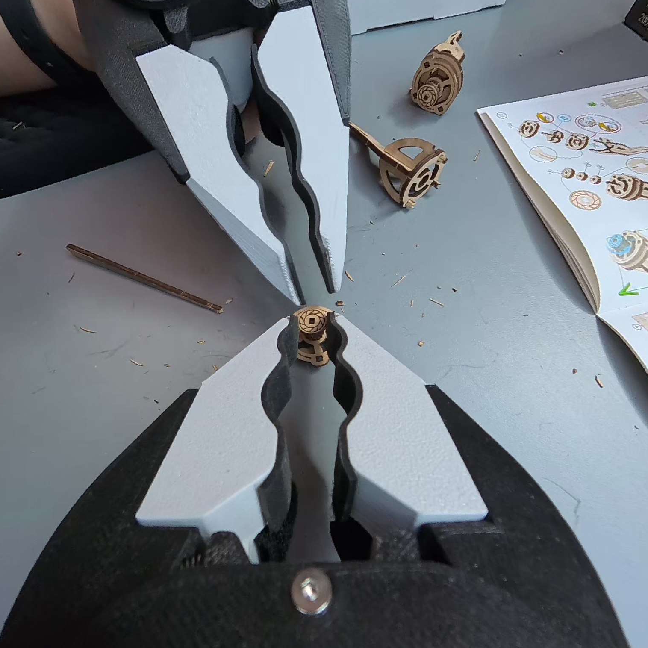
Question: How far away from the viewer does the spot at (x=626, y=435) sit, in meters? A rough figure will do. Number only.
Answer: 0.15

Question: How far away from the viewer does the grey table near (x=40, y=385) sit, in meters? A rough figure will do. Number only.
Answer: 0.16

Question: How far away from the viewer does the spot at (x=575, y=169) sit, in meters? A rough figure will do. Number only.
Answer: 0.20

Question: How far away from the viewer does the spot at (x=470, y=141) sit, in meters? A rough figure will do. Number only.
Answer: 0.23

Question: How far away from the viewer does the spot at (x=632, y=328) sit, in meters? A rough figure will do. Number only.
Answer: 0.17

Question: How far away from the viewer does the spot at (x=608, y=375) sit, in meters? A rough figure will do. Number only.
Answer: 0.16

